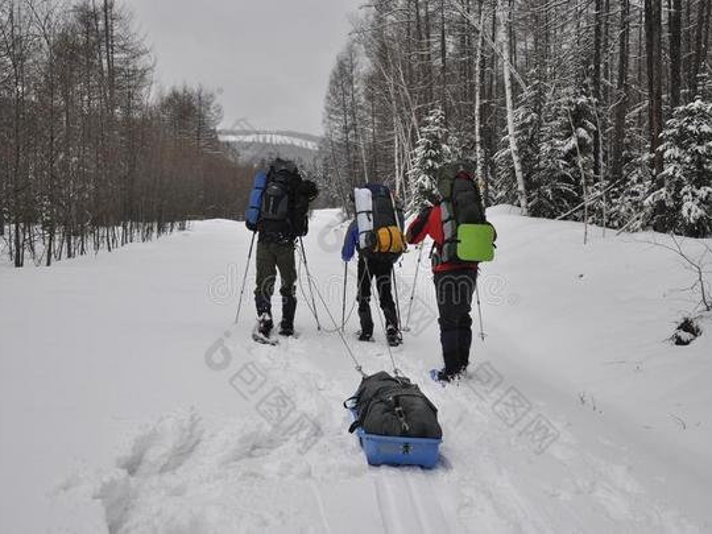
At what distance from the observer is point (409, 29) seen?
21670mm

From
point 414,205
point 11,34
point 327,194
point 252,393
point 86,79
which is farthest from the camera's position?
point 327,194

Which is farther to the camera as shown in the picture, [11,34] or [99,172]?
[99,172]

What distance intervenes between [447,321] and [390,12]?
15914mm

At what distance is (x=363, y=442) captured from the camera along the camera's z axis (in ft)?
10.1

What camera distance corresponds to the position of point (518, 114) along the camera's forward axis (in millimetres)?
15918

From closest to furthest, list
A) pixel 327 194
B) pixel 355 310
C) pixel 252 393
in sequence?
pixel 252 393, pixel 355 310, pixel 327 194

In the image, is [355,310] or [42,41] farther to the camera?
[42,41]

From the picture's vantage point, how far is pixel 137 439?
115 inches

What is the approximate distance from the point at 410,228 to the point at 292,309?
1.82 m

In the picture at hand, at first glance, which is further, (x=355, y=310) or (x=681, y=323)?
(x=355, y=310)

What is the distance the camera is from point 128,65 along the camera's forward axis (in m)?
20.1

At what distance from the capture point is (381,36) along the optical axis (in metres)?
21.6

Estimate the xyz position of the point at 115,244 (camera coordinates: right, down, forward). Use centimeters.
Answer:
(-758, -70, 1467)

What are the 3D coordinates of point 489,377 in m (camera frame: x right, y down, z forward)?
(1.40, 1.16, 4.72)

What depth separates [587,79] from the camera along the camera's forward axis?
1390cm

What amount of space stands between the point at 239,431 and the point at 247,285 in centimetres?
628

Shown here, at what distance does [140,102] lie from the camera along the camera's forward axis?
1673cm

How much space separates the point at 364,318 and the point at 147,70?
17106 millimetres

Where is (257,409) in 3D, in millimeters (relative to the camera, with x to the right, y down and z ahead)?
(-777, 1131, 3645)

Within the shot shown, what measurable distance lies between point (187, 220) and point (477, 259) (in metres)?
26.7

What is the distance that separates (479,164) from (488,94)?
11618 mm

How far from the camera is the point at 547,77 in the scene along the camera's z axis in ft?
54.9
